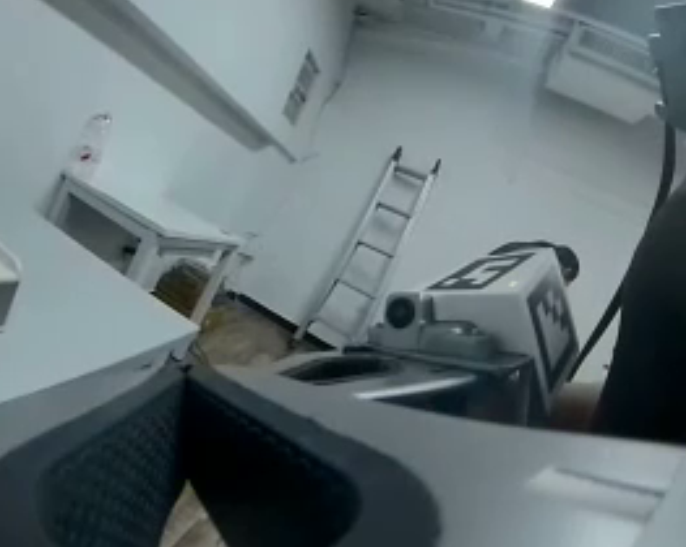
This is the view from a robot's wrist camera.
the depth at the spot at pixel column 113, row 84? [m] 1.25 metres.
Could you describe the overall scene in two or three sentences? This is a tilted view of a plain room with white walls and white tables, with dark gripper fingers close up at the bottom. A ladder leans against the far wall, and a pale device with black-and-white square markers sits nearer the camera. A clear bottle stands on a table to the left.
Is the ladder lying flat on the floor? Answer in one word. No
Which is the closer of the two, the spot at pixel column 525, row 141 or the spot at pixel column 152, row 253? The spot at pixel column 152, row 253.
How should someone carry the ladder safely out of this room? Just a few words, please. Hold the side rails, watching both ends.
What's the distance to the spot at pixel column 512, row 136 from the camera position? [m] 3.28 metres.
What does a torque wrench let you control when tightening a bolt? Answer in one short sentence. It lets you control how much twisting force is applied to the bolt.
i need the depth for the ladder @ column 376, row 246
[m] 3.40 metres.
